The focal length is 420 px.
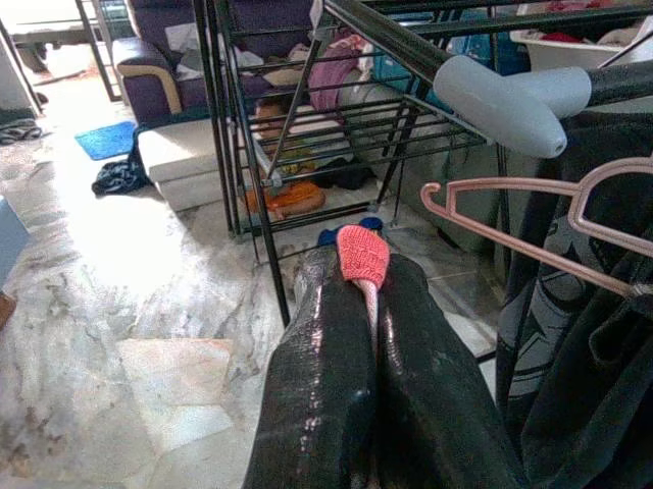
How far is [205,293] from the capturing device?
126.1cm

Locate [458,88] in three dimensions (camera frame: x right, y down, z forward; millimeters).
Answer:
(68, -83, 221)

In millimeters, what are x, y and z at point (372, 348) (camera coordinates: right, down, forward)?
(7, 17, 68)

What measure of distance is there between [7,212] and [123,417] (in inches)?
28.89

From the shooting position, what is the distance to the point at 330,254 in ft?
0.278

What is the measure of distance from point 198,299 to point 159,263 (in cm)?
24.1

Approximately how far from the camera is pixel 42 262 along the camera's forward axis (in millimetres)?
1389

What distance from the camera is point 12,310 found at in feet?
3.974

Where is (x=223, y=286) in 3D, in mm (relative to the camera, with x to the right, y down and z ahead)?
(-333, 132, 1290)

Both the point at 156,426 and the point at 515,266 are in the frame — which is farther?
the point at 156,426

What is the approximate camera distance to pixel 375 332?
0.071 meters

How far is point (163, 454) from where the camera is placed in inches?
34.50

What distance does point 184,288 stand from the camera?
128.3cm

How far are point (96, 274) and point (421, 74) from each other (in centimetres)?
137.3

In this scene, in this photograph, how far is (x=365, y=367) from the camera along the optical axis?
0.061m

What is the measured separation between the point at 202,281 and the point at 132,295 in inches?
8.26

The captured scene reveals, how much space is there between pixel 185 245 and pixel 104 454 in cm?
73.5

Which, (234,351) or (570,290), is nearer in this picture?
(570,290)

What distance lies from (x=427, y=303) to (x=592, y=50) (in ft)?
3.813

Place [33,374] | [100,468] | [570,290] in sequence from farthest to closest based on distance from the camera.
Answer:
[33,374]
[100,468]
[570,290]

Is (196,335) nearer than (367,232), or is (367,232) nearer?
(367,232)

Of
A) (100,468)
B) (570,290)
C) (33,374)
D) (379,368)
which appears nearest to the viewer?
(379,368)

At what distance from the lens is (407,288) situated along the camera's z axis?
0.256ft
